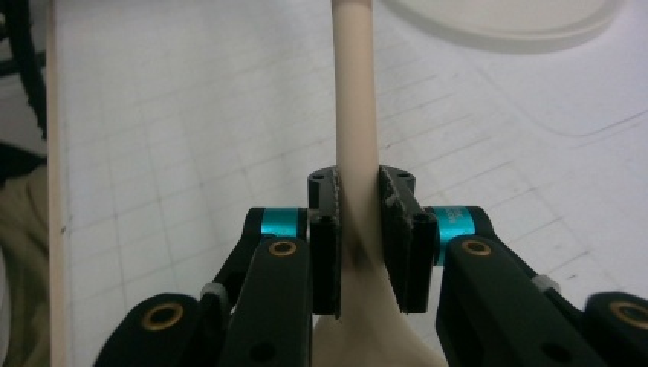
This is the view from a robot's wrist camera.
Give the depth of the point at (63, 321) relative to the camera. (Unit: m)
Roughly 0.152 meters.
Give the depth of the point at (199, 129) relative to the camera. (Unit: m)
Roughly 0.208 meters.
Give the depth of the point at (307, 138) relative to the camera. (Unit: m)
Roughly 0.202 meters.
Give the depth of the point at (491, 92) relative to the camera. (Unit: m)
Roughly 0.219 meters.
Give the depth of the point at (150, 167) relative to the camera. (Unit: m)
Roughly 0.194 meters.
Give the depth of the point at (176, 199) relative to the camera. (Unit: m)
Roughly 0.183 meters.
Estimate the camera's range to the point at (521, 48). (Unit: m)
Roughly 0.235 meters.
